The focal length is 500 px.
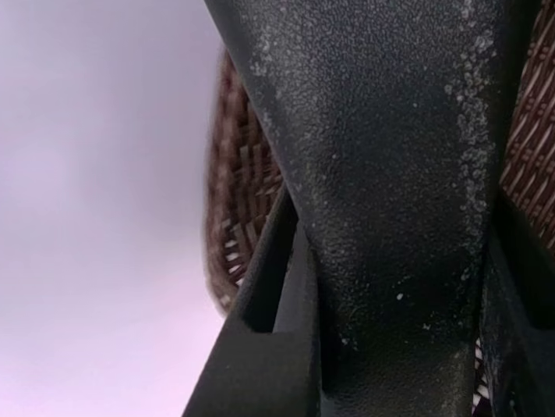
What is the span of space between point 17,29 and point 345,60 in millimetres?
125

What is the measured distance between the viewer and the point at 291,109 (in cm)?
7.3

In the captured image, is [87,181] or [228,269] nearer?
[87,181]

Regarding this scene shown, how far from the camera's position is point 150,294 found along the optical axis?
25.9 centimetres

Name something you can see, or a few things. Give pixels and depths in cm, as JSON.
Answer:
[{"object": "dark block", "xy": [383, 67], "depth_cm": 6.8}]

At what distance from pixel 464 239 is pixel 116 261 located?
0.181 metres

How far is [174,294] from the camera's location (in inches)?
10.63

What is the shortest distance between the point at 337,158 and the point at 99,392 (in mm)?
248

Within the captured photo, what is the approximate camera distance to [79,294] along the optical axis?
0.755ft

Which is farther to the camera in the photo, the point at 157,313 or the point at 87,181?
the point at 157,313

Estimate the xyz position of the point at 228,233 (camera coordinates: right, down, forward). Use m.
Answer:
(-0.021, 0.011, 0.235)

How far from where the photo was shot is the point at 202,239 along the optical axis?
0.255 metres

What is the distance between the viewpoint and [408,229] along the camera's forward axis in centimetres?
8.2

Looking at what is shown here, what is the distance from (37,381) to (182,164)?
0.119 m

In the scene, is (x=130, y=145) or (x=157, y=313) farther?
(x=157, y=313)

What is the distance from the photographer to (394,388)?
102 millimetres

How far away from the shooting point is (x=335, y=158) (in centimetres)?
7.6

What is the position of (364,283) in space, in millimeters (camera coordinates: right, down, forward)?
(16, 13, 88)
